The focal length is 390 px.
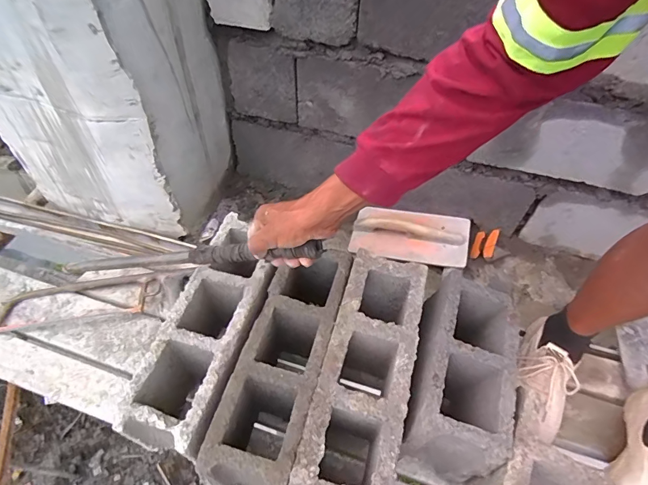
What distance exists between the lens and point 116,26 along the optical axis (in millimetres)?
640

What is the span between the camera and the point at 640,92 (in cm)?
72.6

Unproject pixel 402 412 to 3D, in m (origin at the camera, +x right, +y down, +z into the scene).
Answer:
(0.113, 0.245, 0.557)

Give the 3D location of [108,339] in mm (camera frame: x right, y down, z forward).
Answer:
(-468, 212, 839)

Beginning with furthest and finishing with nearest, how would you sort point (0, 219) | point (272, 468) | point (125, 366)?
point (0, 219) > point (125, 366) > point (272, 468)

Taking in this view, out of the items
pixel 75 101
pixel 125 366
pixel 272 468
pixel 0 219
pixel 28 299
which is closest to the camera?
pixel 272 468

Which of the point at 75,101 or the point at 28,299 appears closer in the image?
the point at 75,101

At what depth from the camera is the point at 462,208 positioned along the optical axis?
1067mm

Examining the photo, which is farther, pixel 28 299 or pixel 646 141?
pixel 28 299

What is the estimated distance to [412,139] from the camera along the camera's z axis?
1.346 feet

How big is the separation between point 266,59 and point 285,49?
64 millimetres

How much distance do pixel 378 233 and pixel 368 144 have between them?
66.1 centimetres

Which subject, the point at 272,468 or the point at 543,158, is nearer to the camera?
the point at 272,468

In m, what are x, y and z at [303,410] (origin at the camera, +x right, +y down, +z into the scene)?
(-0.029, 0.240, 0.550)

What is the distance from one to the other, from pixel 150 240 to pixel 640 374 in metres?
1.180

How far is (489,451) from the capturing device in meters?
0.530

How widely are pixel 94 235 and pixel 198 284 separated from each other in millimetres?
592

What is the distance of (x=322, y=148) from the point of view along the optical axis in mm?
1068

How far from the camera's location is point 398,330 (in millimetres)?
625

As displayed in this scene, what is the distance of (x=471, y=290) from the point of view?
2.220ft

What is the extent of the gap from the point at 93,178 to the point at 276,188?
50.4 cm

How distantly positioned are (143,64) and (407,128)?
22.09 inches

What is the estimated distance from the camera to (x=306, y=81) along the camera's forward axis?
916 mm
